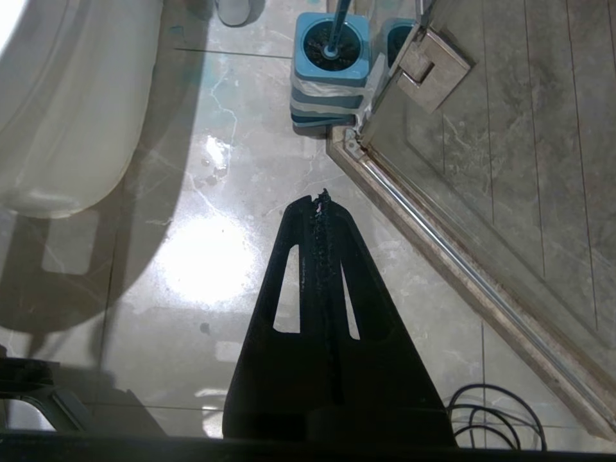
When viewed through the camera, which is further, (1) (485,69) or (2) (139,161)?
(2) (139,161)

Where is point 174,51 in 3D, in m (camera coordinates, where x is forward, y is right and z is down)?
(0.721, -0.233, -0.314)

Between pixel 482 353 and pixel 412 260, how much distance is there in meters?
0.179

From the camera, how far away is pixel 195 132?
69.6 cm

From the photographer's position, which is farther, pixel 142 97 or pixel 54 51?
pixel 142 97

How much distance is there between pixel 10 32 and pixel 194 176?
0.403m

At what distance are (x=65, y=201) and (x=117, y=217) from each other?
0.331ft

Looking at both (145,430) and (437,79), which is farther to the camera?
(145,430)

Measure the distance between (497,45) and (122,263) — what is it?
0.563m

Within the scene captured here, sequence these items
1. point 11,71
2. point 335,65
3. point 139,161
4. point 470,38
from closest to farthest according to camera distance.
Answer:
point 11,71 → point 470,38 → point 335,65 → point 139,161

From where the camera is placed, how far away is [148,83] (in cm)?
70.9

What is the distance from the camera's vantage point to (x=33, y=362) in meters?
0.532

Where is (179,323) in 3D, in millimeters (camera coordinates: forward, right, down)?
(631, -197, 142)

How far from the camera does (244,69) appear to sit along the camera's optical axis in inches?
28.80

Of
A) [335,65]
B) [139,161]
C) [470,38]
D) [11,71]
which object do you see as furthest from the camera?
[139,161]

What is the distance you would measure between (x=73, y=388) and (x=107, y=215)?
26.4 centimetres

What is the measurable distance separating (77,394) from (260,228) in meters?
0.368

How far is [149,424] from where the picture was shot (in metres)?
0.593

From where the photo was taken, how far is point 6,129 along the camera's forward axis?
321 millimetres

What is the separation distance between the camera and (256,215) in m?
0.685

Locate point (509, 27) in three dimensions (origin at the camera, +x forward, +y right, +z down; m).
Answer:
(0.349, 0.161, -0.163)

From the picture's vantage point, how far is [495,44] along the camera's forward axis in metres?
0.367

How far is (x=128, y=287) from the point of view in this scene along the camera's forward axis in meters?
0.629
